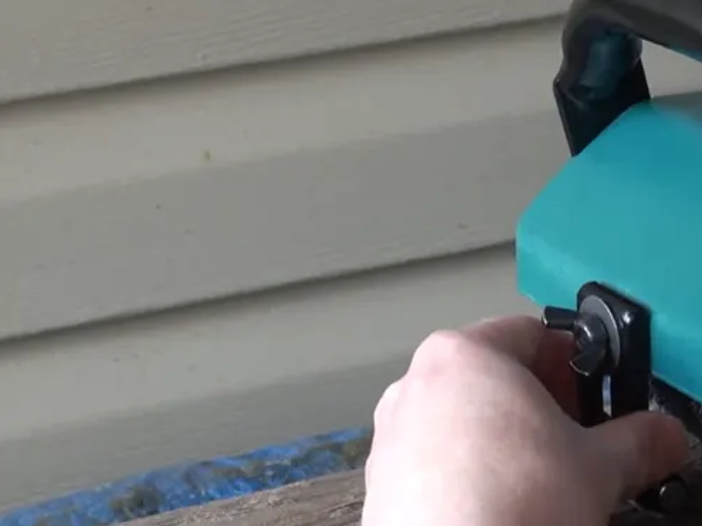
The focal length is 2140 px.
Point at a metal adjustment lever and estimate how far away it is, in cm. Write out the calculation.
Pixel: (614, 367)
Edges: (583, 285), (665, 509)
Span in the image = sqrt((665 - 583)**2 + (509 - 285)**2) = 239 px
Physical span ~ 9.0 cm
Depth = focal length * physical span / span in the image = 2140 * 9.0 / 239 = 80.6 cm
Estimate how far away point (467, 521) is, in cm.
72.1
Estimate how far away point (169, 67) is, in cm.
107.4
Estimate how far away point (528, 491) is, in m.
0.737
